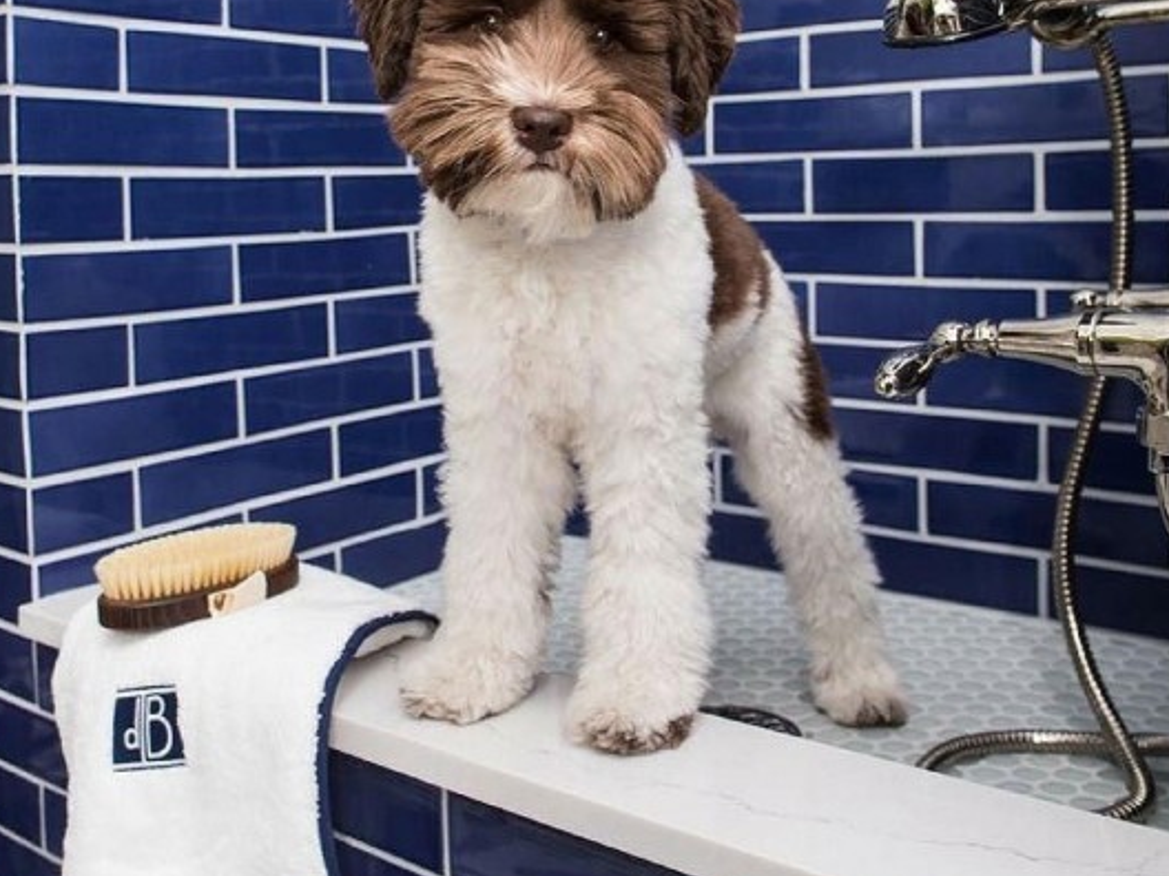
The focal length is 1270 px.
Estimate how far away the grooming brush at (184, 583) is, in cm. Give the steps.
Edge pixels: (97, 597), (297, 557)
Real size parallel to the image plane ≈ 17.4 cm
Size in the image = √((297 - 97)² + (597 - 557)²) = 204 px
Distance = focal length × real size / size in the image = 1270 × 17.4 / 204 = 108.3 cm
